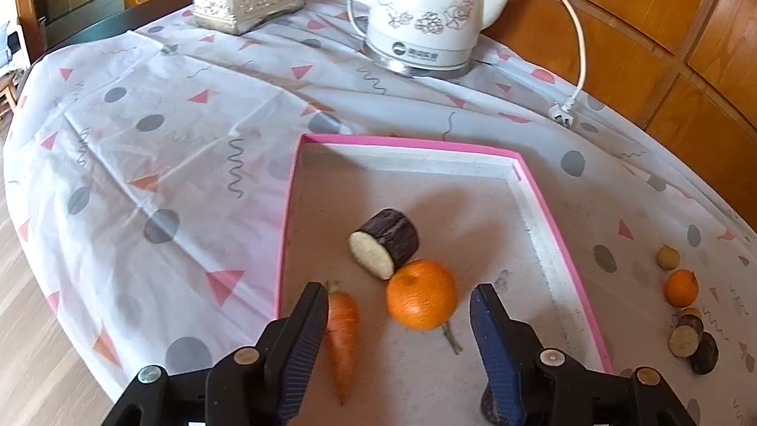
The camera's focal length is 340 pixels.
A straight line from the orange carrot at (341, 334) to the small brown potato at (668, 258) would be 33cm long.
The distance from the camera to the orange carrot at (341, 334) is 17cm.
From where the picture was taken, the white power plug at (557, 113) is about 38cm away.
